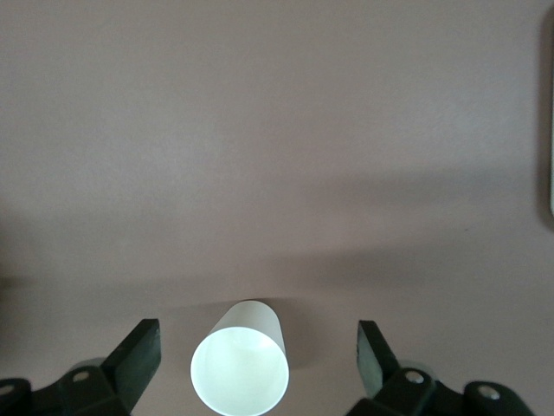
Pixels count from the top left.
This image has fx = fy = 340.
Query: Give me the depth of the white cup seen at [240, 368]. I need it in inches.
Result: The white cup seen at [240, 368] sits about 12.5 in away.
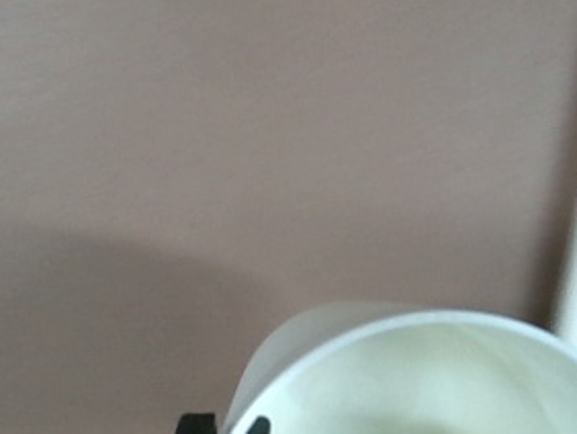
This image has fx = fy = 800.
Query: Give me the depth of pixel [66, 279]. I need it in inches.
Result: Pixel [66, 279] sits about 10.5 in away.
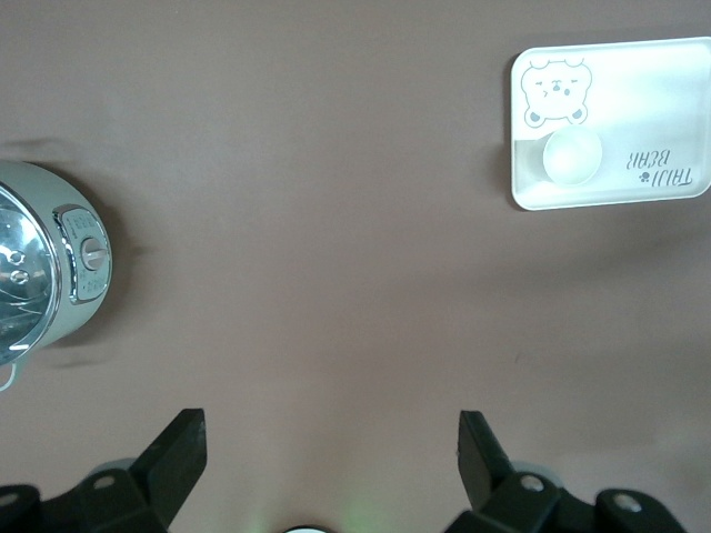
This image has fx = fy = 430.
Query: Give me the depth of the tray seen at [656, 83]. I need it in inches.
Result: The tray seen at [656, 83] sits about 24.1 in away.
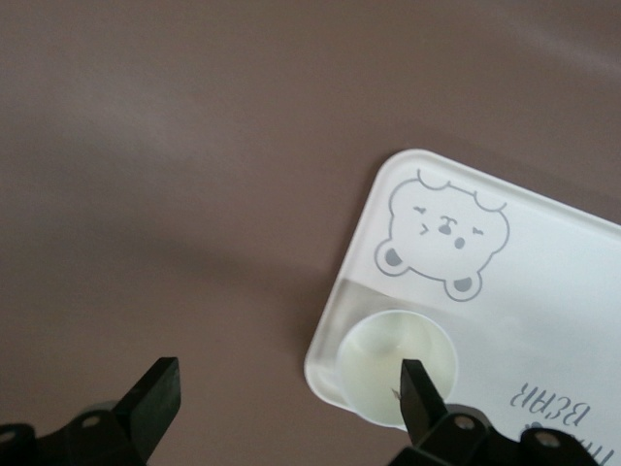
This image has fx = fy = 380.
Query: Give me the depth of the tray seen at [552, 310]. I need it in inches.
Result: The tray seen at [552, 310] sits about 12.4 in away.
